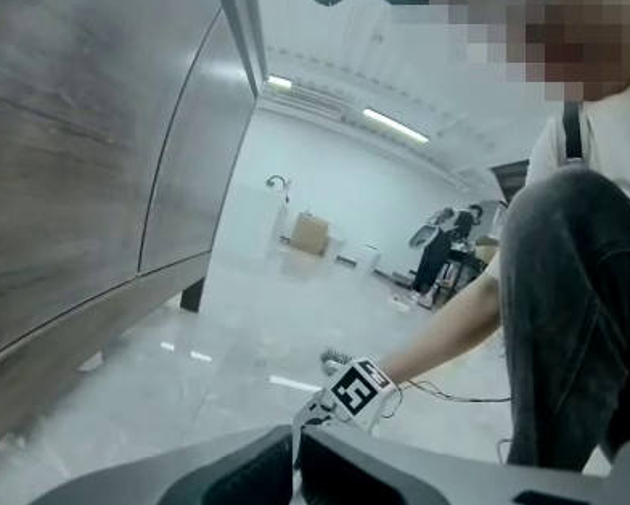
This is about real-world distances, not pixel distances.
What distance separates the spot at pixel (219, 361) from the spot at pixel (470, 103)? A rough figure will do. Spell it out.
Fifteen feet
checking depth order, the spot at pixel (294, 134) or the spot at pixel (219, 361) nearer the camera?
The spot at pixel (219, 361)
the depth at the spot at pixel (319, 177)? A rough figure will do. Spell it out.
Seventeen feet
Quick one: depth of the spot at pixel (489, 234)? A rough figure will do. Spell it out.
Twelve feet
